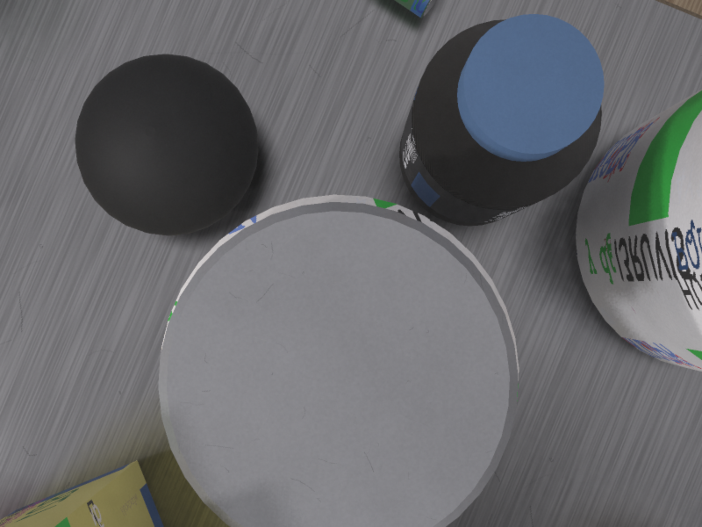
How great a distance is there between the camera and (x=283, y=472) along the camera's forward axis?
200 millimetres

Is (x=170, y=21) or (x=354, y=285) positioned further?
(x=170, y=21)

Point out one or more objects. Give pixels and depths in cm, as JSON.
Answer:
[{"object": "ball", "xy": [166, 144], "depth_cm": 27.8}, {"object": "bottle", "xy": [502, 119], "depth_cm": 21.7}]

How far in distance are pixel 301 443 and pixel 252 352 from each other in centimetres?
2.0

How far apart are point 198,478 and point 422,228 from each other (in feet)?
0.217

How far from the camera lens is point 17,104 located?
1.089ft

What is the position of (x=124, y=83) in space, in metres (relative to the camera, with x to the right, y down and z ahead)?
(-0.063, -0.050, 0.284)

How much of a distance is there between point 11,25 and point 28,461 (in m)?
0.142

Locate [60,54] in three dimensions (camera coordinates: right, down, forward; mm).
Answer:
(-95, -68, 332)

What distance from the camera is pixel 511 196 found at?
247mm

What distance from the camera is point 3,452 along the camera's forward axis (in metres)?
0.329

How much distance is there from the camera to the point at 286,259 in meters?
0.202

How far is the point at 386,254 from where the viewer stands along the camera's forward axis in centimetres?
20.2

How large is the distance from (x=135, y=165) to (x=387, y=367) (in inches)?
4.45

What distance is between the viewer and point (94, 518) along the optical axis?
0.266 metres

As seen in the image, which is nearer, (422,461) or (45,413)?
(422,461)

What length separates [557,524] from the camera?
1.078 ft

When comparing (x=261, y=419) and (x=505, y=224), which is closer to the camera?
(x=261, y=419)
